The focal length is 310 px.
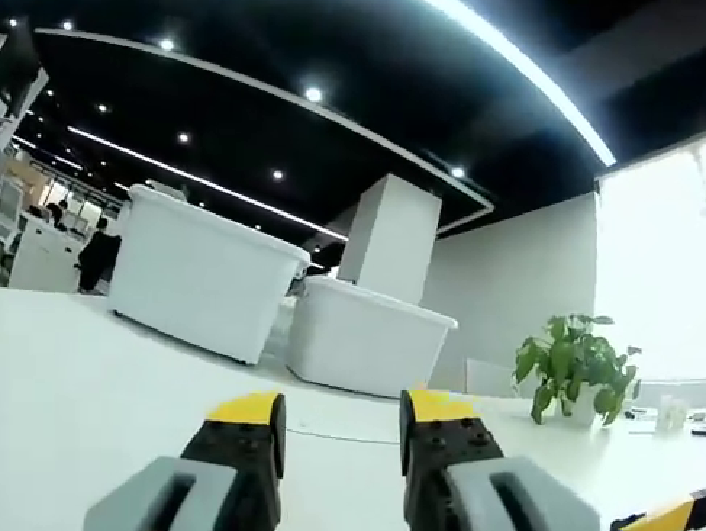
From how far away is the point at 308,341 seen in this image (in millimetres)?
676

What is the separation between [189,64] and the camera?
7.291 feet

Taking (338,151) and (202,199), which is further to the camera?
(202,199)

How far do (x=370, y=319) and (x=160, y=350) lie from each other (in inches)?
17.80

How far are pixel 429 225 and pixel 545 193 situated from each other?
55.01 inches

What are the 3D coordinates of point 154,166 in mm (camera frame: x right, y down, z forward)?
(-3627, -1754, 4523)

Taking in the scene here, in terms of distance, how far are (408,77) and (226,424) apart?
8.699ft

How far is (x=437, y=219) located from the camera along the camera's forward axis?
339.2 cm

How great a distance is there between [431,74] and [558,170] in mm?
1604

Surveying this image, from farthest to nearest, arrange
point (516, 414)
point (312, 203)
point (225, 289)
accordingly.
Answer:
point (312, 203)
point (516, 414)
point (225, 289)

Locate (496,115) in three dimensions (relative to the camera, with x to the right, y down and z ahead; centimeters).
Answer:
(124.4, -125.6, 218.6)

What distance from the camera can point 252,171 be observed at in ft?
14.366

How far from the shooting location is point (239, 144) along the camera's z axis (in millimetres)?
3766

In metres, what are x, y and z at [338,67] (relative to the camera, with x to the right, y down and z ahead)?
(-0.114, -1.680, 2.221)

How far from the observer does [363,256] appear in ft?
10.109

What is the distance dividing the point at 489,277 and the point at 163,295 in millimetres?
3399

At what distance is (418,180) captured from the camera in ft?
11.768

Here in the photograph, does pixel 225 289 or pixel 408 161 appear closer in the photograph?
pixel 225 289

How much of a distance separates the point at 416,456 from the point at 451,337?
3.756 metres

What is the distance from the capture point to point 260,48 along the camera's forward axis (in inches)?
84.72

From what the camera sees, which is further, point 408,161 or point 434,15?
point 408,161

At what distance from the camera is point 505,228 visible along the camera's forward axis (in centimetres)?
333.0

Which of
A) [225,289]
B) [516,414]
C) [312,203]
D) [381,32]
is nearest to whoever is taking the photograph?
[225,289]
